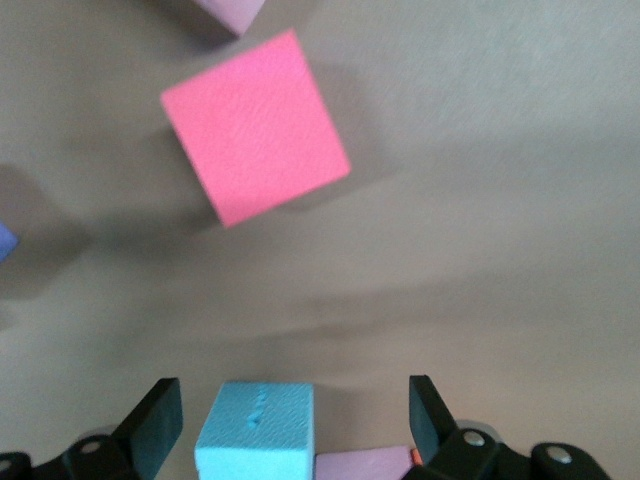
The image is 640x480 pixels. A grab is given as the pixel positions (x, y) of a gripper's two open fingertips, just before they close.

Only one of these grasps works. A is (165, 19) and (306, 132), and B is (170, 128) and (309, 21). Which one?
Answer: B

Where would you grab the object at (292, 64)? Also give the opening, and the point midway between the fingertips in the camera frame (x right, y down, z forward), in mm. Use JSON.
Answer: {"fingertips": [[216, 61], [312, 207]], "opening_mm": 82, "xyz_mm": [-27, -51, 188]}

